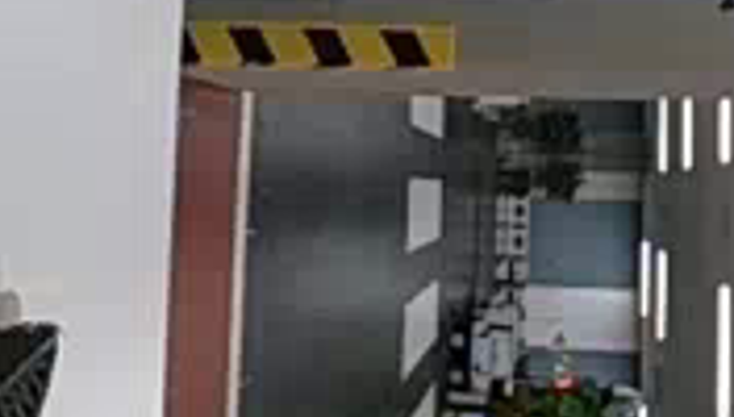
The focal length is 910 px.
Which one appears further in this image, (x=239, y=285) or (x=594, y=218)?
(x=594, y=218)

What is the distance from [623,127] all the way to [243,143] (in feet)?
34.265

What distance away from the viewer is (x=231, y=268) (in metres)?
3.104

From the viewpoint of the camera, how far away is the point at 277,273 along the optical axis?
3698mm

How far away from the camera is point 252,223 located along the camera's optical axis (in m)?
3.360

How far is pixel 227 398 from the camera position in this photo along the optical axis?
3.144 m

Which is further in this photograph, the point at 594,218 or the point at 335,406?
the point at 594,218

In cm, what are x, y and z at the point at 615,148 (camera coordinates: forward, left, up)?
(1270.4, -354.5, 86.9)

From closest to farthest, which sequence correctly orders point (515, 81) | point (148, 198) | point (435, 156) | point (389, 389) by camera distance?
point (148, 198), point (515, 81), point (389, 389), point (435, 156)

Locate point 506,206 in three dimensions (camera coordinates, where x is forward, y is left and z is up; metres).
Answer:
(13.020, -2.025, 0.050)

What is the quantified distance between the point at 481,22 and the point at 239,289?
151.8cm

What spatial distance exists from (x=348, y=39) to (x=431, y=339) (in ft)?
20.852

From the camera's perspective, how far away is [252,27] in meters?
2.149

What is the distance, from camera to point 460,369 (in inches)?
394.90

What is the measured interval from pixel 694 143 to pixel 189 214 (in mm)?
7941

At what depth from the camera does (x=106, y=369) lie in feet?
1.577

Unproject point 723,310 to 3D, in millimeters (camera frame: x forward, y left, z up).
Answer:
(8419, -3335, -945)

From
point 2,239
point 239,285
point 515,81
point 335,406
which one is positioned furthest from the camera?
point 335,406

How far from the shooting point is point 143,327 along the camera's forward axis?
1.695 ft

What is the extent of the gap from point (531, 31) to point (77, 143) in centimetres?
170.8

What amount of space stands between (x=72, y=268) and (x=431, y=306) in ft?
25.527

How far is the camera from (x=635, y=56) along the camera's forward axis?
6.486 ft

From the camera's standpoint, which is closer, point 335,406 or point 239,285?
point 239,285
